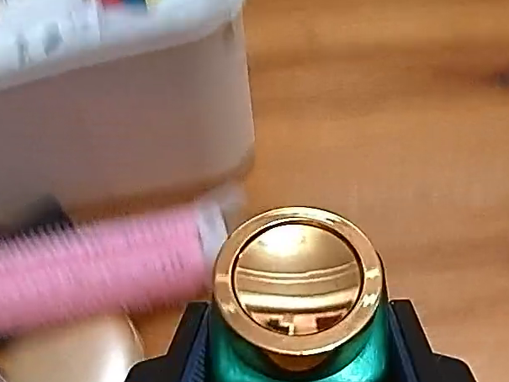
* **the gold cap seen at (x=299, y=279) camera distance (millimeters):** 98
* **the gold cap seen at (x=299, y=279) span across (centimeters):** 3.2
